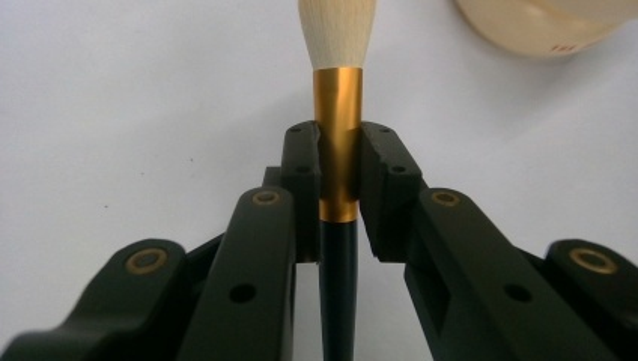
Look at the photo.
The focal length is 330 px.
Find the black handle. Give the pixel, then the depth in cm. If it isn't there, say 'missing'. [337, 289], 10.8cm
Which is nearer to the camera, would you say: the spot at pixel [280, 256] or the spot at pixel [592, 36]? The spot at pixel [280, 256]
